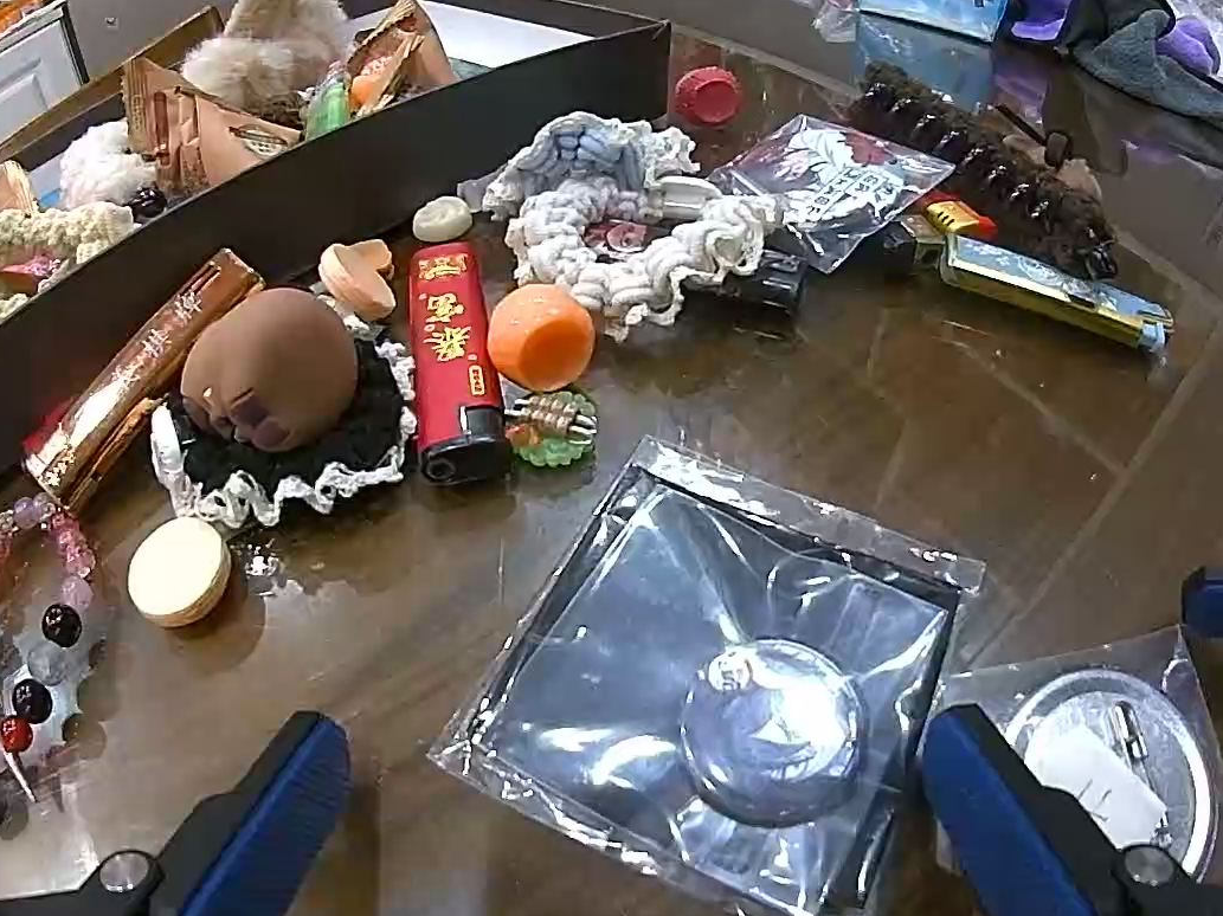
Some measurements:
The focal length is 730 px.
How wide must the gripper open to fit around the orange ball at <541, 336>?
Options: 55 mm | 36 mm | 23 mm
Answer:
23 mm
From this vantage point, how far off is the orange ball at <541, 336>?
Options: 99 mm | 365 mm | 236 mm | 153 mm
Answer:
153 mm
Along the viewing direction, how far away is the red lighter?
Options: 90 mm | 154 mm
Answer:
154 mm
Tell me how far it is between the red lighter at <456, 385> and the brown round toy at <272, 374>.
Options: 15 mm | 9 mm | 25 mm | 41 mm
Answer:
41 mm
